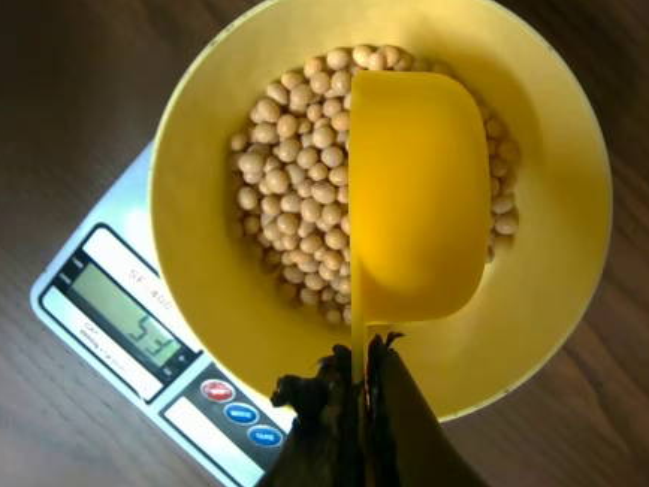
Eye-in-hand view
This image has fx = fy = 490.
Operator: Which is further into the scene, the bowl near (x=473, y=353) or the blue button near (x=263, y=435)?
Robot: the blue button
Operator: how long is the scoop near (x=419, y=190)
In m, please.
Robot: 0.056 metres
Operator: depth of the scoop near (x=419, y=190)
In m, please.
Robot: 0.100 metres
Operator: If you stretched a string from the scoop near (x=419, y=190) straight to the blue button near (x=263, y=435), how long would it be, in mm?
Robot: 157 millimetres
